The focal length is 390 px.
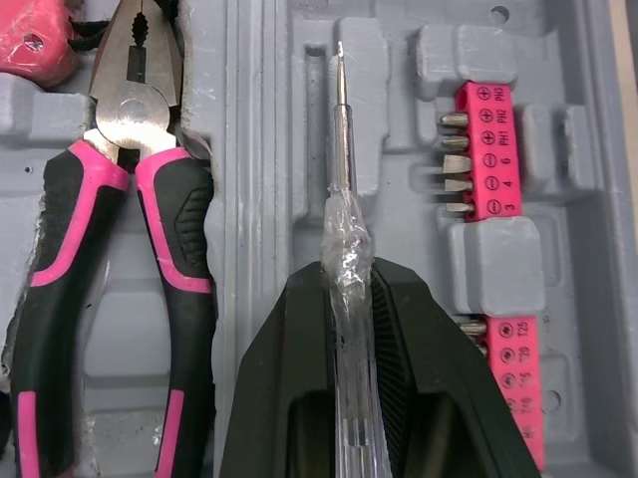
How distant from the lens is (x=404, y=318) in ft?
0.23

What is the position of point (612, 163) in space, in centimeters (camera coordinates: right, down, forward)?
(9.7, -2.5, 12.7)

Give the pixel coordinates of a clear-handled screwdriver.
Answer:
(345, 199)

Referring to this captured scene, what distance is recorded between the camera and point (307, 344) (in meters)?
0.07

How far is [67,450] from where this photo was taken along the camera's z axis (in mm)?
112

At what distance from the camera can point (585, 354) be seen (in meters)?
0.13

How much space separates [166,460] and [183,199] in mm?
73

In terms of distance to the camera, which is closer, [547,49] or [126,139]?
[126,139]

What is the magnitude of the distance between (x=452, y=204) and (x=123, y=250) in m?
0.10

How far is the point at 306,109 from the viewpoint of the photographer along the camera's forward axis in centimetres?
12.5

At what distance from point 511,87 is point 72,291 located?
0.15m

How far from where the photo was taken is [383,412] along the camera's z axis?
77 millimetres

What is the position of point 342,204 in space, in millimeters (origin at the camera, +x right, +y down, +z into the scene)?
(6, -9, 101)

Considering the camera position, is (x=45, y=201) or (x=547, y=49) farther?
(x=547, y=49)

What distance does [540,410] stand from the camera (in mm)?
117

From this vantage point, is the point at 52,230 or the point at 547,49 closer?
the point at 52,230

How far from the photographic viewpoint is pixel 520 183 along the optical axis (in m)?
0.13

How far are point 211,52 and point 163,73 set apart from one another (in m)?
0.02
